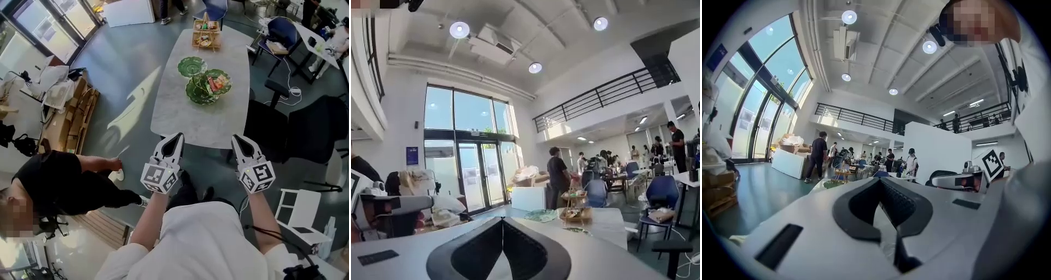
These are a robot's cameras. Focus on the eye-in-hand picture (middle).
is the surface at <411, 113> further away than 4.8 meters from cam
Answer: No
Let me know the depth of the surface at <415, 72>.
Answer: 2.50 meters
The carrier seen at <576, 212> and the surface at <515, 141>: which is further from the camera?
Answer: The surface at <515, 141>
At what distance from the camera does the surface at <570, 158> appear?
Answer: 8.11 meters
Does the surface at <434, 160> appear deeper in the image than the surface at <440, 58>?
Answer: No
